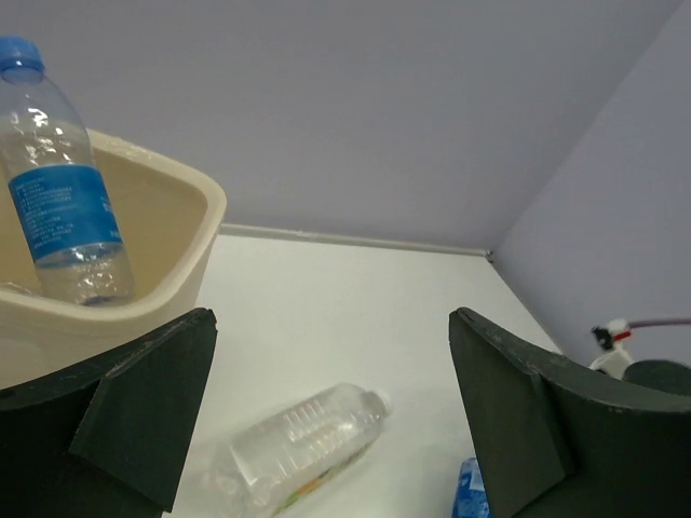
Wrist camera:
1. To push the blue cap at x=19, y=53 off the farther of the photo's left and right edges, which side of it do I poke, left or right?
left
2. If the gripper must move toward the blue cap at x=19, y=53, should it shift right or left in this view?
left
